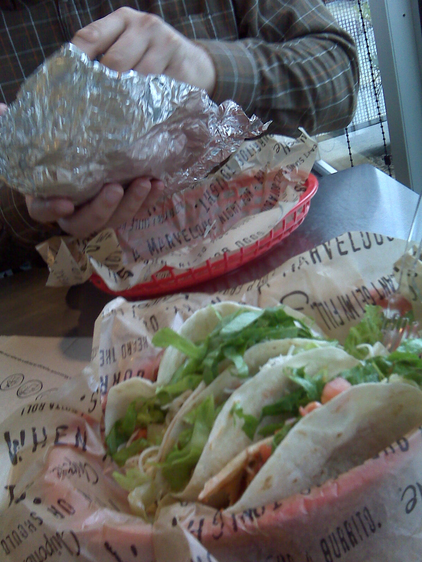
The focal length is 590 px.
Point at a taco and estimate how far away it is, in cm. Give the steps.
Location: (196, 389)
Edge pixels: (116, 475), (282, 306)
Apparent size = √((282 - 116)² + (475 - 306)²) = 237 px
Physical size ≈ 14.5 cm
Distance = focal length × physical size / apparent size = 590 × 14.5 / 237 = 36.1 cm
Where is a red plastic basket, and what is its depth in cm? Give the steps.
Location: (218, 265)
Edge pixels: (104, 292), (317, 187)
Apparent size = √((317 - 104)² + (292 - 187)²) = 237 px
Physical size ≈ 20.8 cm
Distance = focal length × physical size / apparent size = 590 × 20.8 / 237 = 51.8 cm
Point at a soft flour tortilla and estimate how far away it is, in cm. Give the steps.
Location: (254, 406)
Edge pixels: (181, 493), (333, 347)
Apparent size = √((333 - 181)² + (493 - 347)²) = 211 px
Physical size ≈ 11.8 cm
Distance = focal length × physical size / apparent size = 590 × 11.8 / 211 = 33.0 cm
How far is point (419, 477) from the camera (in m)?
0.28
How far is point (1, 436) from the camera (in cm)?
36.9
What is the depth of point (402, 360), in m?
0.33
